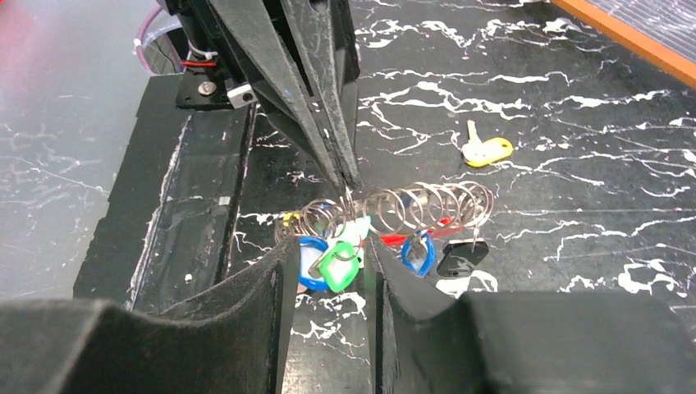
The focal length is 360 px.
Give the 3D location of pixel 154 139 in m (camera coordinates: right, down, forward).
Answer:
(-0.200, -0.063, 0.365)

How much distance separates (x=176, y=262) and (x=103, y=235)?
0.08 meters

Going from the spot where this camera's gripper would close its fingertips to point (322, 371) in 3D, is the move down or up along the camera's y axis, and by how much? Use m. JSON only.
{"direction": "down", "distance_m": 0.103}

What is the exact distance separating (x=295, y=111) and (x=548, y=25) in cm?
41.5

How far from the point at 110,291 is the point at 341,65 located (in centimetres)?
26.0

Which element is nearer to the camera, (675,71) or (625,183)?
(625,183)

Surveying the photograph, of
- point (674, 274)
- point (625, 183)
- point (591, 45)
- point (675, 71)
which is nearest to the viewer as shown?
point (674, 274)

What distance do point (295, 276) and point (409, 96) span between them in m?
0.29

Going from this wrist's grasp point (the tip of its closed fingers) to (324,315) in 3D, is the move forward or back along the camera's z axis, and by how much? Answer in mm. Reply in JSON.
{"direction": "forward", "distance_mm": 120}

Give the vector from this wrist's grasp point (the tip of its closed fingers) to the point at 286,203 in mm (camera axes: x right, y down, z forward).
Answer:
(-48, -15, 170)

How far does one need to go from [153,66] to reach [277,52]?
36.5 cm

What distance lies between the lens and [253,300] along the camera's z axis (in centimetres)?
8.0

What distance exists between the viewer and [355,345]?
0.846 feet

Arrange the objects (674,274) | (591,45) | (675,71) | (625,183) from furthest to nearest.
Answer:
(591,45) > (675,71) > (625,183) > (674,274)

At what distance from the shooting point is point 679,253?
0.28 meters

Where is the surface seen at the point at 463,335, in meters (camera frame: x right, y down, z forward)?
(0.013, 0.015, 0.040)

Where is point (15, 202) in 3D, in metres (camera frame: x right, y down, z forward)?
(-0.320, 0.002, 0.338)

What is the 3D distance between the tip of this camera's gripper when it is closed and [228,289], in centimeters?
6.5

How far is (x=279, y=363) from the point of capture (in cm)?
10.9

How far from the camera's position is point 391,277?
3.72 inches

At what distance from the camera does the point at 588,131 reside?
0.34 m

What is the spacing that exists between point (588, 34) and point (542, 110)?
14.4 cm

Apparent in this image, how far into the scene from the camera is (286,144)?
35.3 centimetres

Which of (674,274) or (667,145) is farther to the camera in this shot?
(667,145)

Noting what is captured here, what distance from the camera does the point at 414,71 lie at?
0.40 metres

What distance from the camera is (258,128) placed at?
14.44 inches

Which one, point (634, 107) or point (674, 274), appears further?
point (634, 107)
